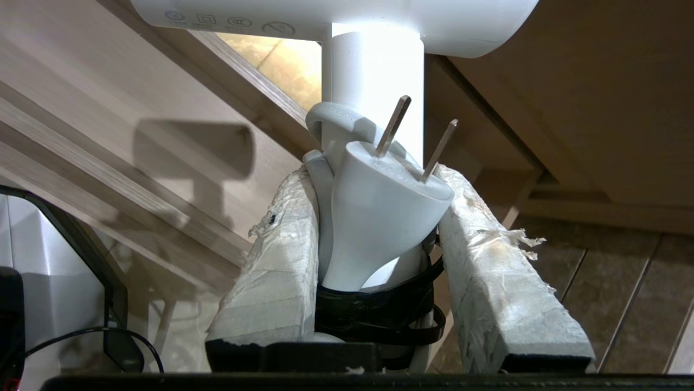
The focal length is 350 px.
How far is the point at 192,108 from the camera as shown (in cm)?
48.0

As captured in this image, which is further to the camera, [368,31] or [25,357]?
[25,357]

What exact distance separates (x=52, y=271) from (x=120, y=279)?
0.267 ft

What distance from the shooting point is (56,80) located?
42.3cm

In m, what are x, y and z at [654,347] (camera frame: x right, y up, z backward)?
(0.369, -0.182, -0.425)

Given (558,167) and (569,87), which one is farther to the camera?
(558,167)

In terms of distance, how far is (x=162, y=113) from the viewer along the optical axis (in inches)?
18.41

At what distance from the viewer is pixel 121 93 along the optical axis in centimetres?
44.8

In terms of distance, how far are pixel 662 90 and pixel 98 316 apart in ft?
2.249

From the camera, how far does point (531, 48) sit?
1.132 feet

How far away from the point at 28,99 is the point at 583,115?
64.2 centimetres

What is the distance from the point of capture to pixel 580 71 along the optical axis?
338 millimetres

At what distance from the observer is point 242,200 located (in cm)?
52.1

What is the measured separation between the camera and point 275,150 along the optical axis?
529 mm

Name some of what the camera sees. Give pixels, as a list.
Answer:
- hair dryer [374, 71]

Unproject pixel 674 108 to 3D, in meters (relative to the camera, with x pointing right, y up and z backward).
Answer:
(0.295, 0.082, -0.320)

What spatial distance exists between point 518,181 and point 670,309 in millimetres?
251

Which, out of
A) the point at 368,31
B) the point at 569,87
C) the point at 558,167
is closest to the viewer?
the point at 368,31
